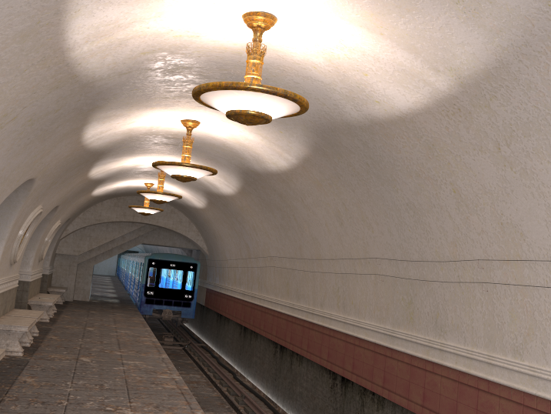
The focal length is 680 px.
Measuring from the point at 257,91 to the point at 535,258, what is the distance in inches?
115

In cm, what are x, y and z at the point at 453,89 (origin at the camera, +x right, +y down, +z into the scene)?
(152, -100, 578)

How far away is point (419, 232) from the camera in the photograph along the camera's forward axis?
8.16m

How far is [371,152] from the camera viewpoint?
26.5 feet

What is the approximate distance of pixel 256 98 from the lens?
18.0 ft

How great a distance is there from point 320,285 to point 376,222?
3.43 m

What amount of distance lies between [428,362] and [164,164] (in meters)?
4.67

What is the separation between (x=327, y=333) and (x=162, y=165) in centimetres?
416

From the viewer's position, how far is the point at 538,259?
6.06m

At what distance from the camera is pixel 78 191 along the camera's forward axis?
16.7m

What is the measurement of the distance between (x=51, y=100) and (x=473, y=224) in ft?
14.7

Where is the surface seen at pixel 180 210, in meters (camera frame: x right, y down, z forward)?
(-3.41, 0.12, 24.48)

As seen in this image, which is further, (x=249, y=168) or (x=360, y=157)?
(x=249, y=168)

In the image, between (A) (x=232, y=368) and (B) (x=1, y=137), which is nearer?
(B) (x=1, y=137)

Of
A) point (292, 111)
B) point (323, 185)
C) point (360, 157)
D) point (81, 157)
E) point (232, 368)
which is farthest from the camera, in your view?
point (232, 368)

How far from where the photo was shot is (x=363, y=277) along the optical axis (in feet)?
33.7

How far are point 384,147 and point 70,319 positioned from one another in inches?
522

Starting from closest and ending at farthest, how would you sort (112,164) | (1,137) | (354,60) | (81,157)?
(354,60), (1,137), (81,157), (112,164)

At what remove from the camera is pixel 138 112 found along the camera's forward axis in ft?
31.7

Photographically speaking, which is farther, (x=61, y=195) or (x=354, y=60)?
(x=61, y=195)

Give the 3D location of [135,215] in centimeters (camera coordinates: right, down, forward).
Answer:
(-499, 31, 2440)

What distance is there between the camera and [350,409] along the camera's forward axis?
10706mm

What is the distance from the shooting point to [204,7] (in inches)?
223
